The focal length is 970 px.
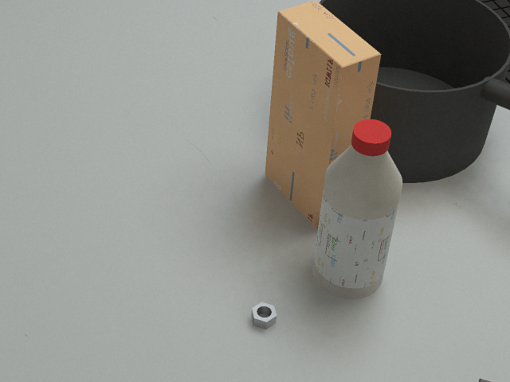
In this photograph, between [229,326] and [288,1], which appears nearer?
[229,326]

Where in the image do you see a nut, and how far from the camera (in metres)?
[264,310], 0.825 metres

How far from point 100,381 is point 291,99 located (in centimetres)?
29.6

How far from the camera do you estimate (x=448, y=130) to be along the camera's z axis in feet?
3.018

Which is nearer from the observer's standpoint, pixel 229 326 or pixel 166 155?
pixel 229 326

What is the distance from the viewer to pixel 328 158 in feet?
2.762

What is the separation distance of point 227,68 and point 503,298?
1.354 ft

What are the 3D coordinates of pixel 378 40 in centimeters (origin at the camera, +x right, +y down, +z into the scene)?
(13.6, -16.7, 107.3)

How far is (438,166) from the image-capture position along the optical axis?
95.2cm

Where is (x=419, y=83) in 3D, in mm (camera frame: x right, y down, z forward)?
(183, -119, 1077)

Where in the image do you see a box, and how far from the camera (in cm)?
(315, 100), 82.8 cm

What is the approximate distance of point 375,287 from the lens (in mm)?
849

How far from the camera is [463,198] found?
949mm

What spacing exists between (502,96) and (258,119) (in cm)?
26.1

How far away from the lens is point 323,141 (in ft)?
2.752

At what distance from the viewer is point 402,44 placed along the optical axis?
1076mm

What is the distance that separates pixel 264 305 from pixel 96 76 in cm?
37.5

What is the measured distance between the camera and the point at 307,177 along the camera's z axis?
886 mm

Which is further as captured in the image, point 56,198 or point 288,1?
point 288,1
